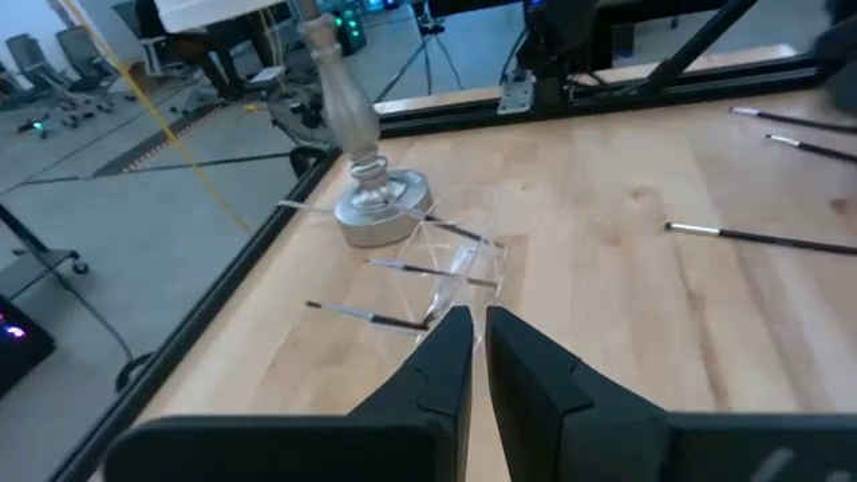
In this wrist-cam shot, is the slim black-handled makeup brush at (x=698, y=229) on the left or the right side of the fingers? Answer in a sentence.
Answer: Horizontally, the slim black-handled makeup brush at (x=698, y=229) is offset from the gripper to the right.
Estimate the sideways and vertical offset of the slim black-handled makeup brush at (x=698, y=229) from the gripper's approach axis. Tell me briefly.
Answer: Go 25.1 centimeters right and 7.5 centimeters down.
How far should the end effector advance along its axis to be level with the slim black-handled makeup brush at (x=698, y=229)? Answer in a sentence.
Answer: The gripper's remaining advance to be level with the slim black-handled makeup brush at (x=698, y=229) is 30.9 centimeters.
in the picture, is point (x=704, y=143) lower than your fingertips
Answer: No.
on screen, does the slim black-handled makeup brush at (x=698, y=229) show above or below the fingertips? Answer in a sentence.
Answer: In the picture, the slim black-handled makeup brush at (x=698, y=229) is above the fingertips.
